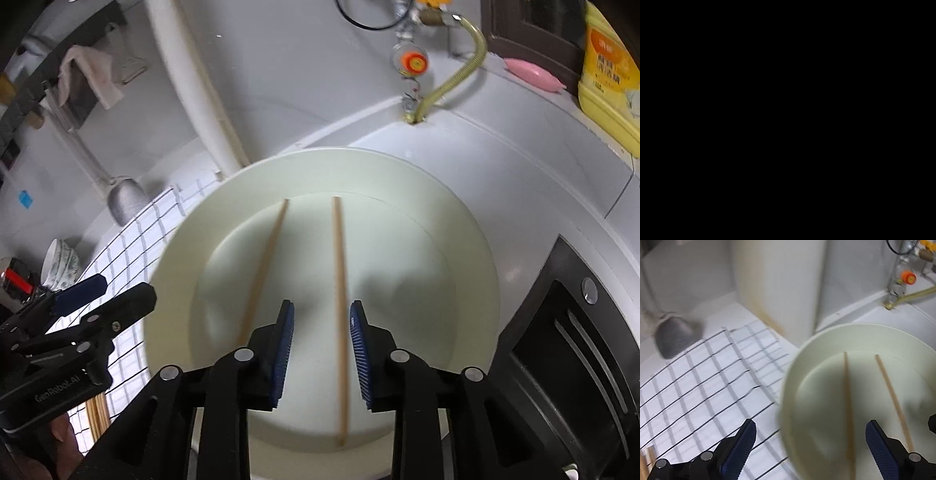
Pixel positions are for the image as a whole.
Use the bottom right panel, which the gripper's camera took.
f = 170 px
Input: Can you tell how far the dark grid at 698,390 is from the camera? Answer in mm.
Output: 282
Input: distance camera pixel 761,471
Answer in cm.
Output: 19.7
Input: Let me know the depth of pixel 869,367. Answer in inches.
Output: 10.6
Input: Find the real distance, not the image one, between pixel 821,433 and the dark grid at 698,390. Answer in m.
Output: 0.223
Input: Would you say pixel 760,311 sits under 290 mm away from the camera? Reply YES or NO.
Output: NO
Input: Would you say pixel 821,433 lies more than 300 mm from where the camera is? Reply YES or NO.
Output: NO
